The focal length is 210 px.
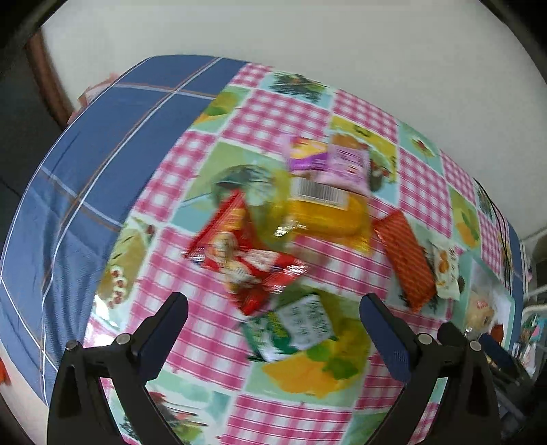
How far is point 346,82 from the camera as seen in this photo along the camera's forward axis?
0.941ft

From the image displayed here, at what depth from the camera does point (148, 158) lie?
8.26 inches

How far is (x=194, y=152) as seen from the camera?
22.0cm

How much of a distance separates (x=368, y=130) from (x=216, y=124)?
0.224 metres

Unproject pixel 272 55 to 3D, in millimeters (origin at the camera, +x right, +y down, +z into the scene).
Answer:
(1, -330, 283)

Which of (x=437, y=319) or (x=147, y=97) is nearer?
(x=437, y=319)

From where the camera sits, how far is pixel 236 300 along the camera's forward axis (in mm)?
157

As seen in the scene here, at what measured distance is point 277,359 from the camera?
142 mm

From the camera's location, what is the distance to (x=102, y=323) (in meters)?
0.145

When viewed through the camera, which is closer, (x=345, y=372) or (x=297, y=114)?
(x=345, y=372)

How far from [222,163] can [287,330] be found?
181 mm

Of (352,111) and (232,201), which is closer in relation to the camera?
(232,201)

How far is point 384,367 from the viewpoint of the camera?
0.563ft

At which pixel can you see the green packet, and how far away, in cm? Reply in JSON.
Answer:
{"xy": [301, 325], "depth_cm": 15.4}

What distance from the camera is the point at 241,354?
162mm

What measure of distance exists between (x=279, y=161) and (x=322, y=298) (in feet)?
0.506

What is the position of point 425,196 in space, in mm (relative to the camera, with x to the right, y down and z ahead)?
(229, -57, 251)
